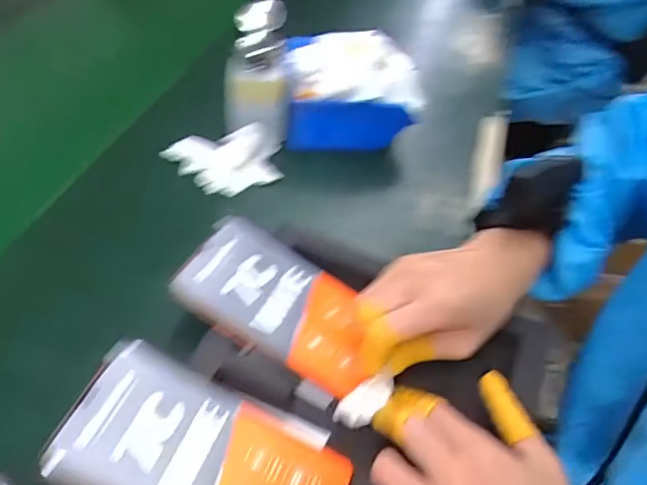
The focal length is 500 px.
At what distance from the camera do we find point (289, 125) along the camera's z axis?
48.8 centimetres

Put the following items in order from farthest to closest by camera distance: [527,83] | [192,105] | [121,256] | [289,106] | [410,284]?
[527,83], [192,105], [289,106], [121,256], [410,284]

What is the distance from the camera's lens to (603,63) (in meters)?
0.911

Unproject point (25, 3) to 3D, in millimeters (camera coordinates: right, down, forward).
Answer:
(-522, -419, 837)

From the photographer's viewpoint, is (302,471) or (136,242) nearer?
(302,471)

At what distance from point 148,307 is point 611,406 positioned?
33.0 centimetres

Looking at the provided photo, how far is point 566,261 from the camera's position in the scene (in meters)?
0.353

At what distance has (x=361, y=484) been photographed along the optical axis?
32.4cm

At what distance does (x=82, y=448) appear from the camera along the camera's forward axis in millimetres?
271

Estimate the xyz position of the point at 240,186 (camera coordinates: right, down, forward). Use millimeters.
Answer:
(-79, -54, 471)

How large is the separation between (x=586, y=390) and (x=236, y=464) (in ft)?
0.800

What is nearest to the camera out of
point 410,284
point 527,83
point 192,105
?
point 410,284

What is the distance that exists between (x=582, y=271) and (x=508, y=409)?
111 mm

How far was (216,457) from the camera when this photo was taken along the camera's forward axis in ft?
0.950

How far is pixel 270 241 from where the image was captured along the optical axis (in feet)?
1.233

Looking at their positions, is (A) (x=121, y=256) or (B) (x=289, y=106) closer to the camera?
(A) (x=121, y=256)

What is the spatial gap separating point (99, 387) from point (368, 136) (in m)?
0.337

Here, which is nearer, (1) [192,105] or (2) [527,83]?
(1) [192,105]

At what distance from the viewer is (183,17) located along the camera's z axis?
3.005 feet

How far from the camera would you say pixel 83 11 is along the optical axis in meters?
0.885

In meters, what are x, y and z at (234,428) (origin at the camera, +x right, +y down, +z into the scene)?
(-0.053, 0.111, 0.301)

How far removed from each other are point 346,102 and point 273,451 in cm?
31.1

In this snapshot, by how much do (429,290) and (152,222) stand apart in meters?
0.253
